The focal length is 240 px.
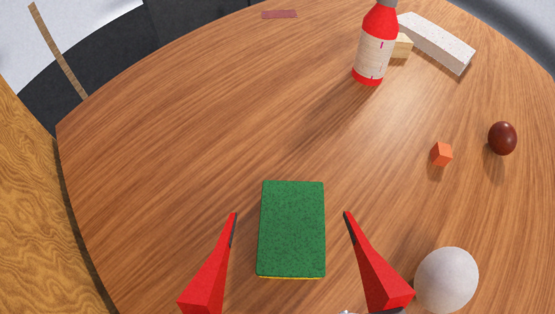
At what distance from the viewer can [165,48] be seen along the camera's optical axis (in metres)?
0.43

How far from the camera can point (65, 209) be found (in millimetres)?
252

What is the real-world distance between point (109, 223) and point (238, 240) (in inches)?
6.60

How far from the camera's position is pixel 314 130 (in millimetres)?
299

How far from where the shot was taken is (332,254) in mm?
215

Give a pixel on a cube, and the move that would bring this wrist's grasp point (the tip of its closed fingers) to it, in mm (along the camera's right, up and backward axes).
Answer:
[441, 154], offset (200, 46, -82)

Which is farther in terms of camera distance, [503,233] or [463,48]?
[463,48]

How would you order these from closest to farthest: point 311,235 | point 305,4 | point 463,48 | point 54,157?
1. point 311,235
2. point 54,157
3. point 463,48
4. point 305,4

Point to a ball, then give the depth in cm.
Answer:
[446, 280], 14.0 cm

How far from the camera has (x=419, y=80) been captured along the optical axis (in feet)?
1.19

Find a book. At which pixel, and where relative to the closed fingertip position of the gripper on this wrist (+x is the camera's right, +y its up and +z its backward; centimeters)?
[436, 42], offset (34.2, 29.7, -22.7)

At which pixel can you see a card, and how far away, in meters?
(279, 14), 0.502 meters

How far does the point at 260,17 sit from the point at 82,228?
54.7 centimetres

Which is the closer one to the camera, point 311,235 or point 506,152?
point 311,235

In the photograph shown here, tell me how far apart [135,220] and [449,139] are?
44.3cm

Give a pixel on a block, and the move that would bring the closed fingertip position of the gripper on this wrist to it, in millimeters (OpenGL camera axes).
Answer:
[402, 46], offset (233, 257, -210)

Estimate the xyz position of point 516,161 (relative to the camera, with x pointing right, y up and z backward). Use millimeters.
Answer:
(426, -8, -265)

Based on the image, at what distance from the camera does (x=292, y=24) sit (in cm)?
46.8

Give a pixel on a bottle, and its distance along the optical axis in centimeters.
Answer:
(375, 43), 28.5 centimeters

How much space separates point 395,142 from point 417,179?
0.195 ft

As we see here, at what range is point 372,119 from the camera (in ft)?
1.02

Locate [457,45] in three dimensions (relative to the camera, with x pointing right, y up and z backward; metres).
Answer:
(0.431, 0.267, -0.400)

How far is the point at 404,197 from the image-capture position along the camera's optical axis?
245 millimetres
